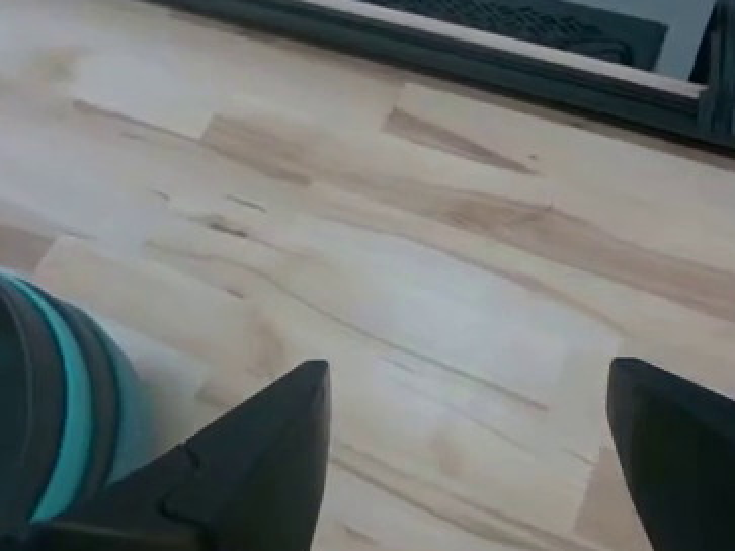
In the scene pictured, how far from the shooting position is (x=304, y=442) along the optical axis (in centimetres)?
8.9

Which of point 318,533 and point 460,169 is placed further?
point 460,169

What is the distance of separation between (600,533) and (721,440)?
0.271 m

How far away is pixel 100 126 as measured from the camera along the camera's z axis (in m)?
0.477

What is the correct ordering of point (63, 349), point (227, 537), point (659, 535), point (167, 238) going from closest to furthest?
point (227, 537) → point (659, 535) → point (63, 349) → point (167, 238)

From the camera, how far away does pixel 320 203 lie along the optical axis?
414 mm

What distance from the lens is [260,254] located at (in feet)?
1.342

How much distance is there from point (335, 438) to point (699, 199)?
24.4 centimetres

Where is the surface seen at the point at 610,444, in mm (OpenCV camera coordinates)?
(123, 85, 324)

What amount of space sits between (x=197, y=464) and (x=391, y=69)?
0.404 meters

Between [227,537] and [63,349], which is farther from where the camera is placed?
[63,349]

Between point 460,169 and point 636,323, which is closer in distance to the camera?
point 636,323

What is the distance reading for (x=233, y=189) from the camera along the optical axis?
432 mm

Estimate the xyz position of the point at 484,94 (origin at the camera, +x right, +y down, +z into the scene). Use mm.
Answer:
(76, -117, 418)

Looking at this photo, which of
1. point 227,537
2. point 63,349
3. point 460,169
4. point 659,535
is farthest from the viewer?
point 460,169

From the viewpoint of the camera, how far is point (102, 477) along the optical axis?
11.90 inches

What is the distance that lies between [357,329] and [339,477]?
0.081m

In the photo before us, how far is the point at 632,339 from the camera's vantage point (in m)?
0.341

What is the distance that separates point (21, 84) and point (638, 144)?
448 mm

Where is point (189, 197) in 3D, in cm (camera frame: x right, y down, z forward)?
(-11.6, -5.1, 43.6)

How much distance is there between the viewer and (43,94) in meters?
0.501

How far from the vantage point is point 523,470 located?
32.9 cm

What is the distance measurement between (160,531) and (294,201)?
14.51 inches
